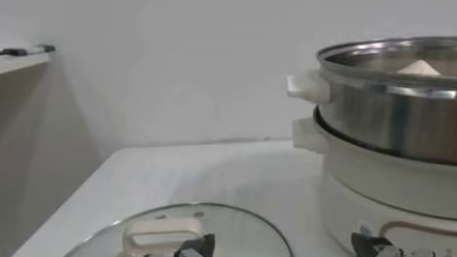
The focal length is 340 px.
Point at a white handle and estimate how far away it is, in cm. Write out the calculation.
Position in the image: (308, 86)
Opposite edges: (287, 86), (329, 86)
Apparent size = 329 - 287 = 42 px
Physical size ≈ 4.6 cm
Distance = focal length · physical size / apparent size = 340 · 4.6 / 42 = 37.2 cm
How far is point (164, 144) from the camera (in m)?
0.743
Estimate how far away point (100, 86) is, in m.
0.690
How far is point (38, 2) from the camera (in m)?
0.624
